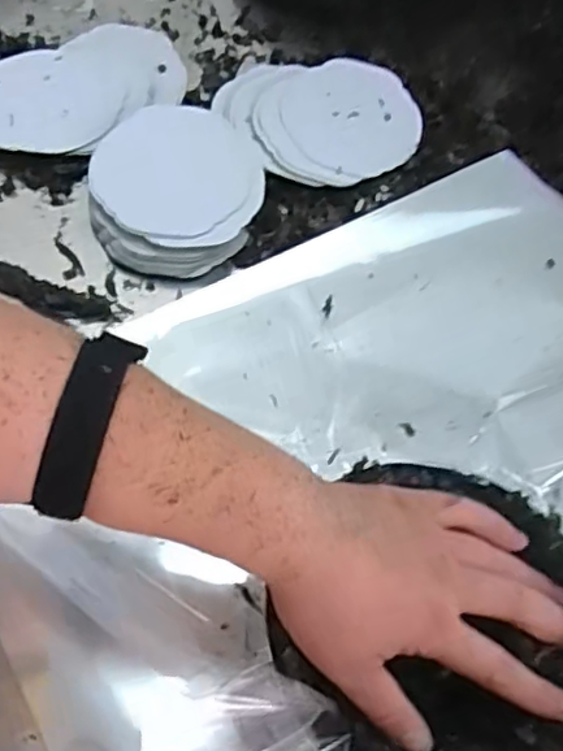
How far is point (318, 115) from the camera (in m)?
0.666
